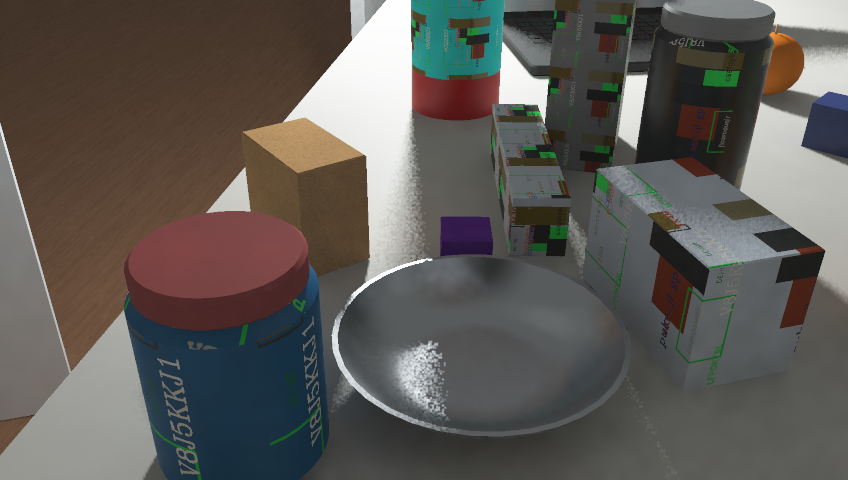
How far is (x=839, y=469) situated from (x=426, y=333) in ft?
0.712

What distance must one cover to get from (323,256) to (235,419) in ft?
0.643

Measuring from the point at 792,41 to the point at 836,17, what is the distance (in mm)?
395

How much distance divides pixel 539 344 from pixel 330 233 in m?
0.152

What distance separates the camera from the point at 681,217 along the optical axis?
0.415 m

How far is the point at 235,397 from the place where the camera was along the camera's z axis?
310 millimetres

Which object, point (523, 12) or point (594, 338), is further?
point (523, 12)

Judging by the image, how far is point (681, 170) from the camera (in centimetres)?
46.6

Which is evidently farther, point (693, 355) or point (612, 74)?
point (612, 74)

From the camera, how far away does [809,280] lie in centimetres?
39.4

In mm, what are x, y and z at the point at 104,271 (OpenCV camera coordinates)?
(-829, 82, 2017)

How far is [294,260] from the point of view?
1.033ft

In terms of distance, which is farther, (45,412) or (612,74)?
(612,74)

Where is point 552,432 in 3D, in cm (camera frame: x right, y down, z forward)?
(6.4, 9.5, 38.4)

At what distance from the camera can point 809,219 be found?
22.74 inches

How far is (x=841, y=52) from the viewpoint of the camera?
95.0 centimetres

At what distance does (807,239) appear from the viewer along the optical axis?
1.296ft
